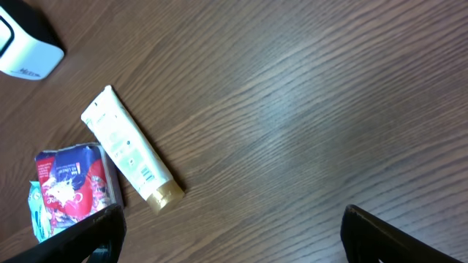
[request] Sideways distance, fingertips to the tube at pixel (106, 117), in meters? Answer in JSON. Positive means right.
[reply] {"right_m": -0.196}
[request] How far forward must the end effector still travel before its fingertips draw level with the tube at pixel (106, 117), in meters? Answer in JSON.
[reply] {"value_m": 0.268}
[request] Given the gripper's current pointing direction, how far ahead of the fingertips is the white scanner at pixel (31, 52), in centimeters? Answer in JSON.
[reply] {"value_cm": 31.4}
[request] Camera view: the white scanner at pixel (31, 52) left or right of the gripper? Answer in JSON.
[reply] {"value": "left"}
